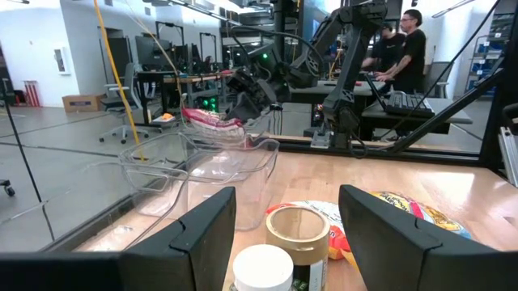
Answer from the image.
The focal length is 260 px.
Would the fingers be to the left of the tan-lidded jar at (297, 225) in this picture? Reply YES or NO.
YES.

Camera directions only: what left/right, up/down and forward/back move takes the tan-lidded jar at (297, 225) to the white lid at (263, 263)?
1.3 in to the left; 0.4 in down; 2.3 in back.

